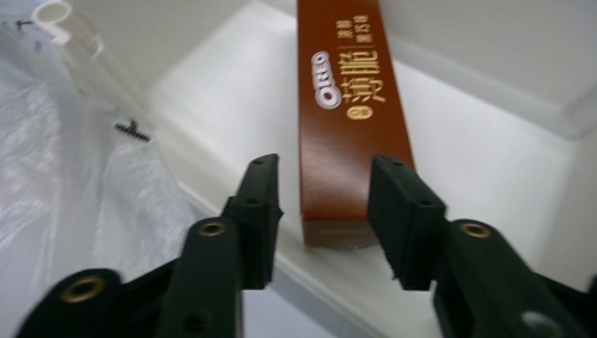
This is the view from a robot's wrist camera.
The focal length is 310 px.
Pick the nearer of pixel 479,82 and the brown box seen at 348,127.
brown box seen at 348,127
